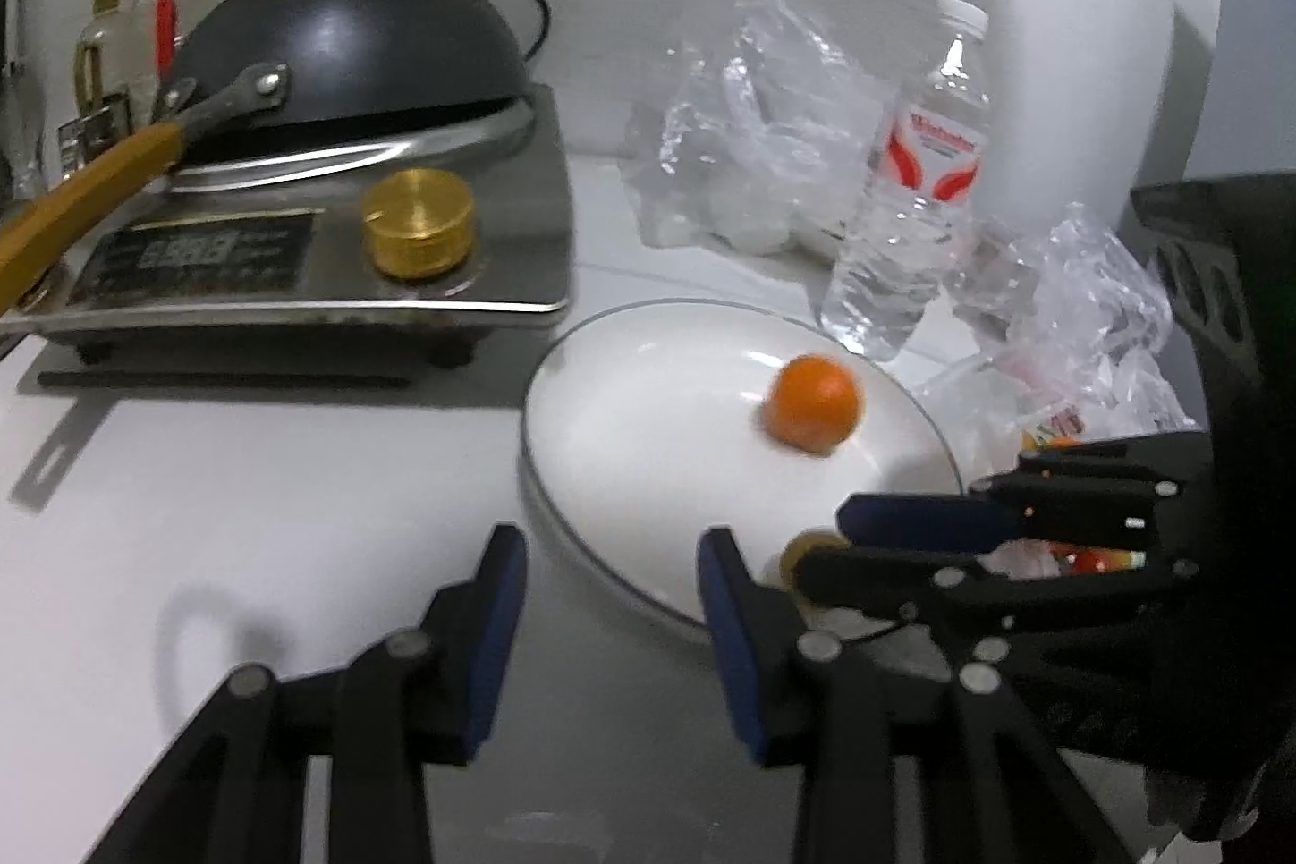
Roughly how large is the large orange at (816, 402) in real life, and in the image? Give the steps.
Actual span ≈ 4.0 cm
Edge pixels: (794, 446), (837, 362)
Apparent span = √((837 - 794)² + (446 - 362)²) = 94 px
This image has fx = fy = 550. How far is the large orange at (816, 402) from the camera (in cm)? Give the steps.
Distance = focal length × actual span / apparent span = 550 × 4.0 / 94 = 23.4 cm
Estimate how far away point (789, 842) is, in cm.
11.3
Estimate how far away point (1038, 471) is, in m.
0.134
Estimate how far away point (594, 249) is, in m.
0.366
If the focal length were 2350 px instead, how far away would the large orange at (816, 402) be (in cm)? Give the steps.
Distance = focal length × actual span / apparent span = 2350 × 4.0 / 94 = 100.0 cm
